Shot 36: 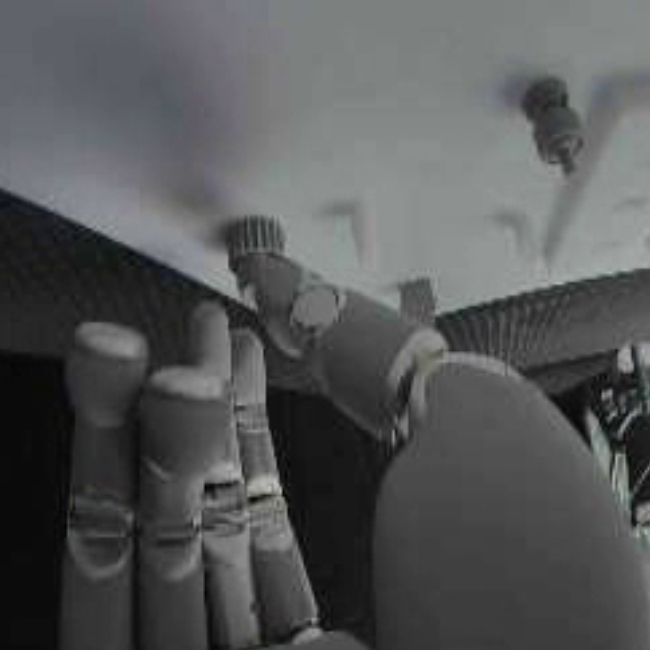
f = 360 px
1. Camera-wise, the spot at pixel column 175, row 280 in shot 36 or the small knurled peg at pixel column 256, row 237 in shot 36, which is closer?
the small knurled peg at pixel column 256, row 237 in shot 36
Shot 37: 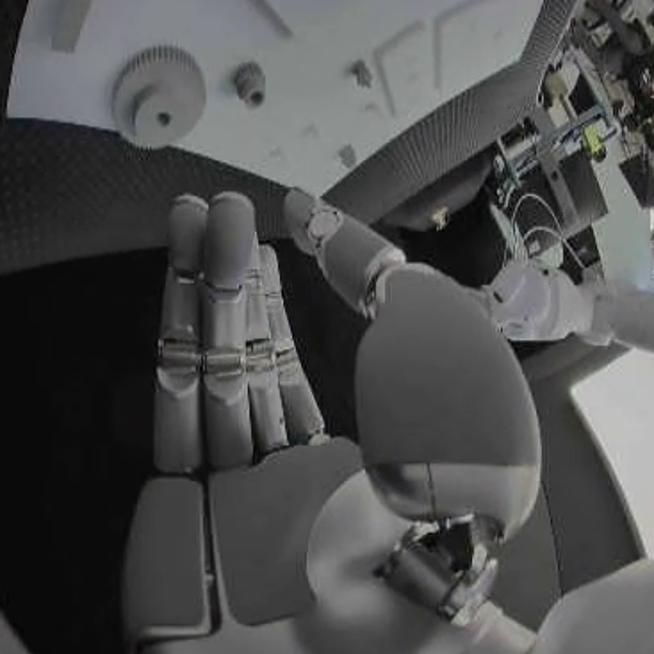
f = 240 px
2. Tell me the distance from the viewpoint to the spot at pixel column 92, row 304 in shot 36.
16.3 cm
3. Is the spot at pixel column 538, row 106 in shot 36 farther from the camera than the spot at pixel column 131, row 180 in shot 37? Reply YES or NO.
NO
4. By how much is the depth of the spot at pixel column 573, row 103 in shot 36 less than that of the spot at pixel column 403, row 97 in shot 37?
12.7 cm
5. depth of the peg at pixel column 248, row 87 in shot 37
11.9 cm
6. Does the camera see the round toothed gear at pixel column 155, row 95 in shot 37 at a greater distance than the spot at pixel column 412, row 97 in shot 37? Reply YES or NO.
NO
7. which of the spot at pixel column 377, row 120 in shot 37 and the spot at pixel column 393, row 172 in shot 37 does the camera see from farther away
the spot at pixel column 393, row 172 in shot 37
